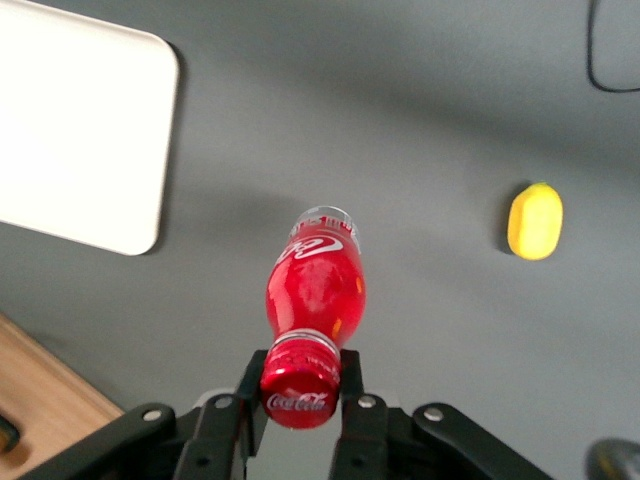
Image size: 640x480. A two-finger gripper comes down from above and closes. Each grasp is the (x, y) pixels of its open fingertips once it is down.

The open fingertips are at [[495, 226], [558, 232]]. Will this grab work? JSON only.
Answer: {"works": true}

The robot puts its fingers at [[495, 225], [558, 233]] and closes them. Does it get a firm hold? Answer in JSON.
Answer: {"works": true}

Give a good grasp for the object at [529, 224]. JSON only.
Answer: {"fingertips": [[494, 212], [559, 240]]}

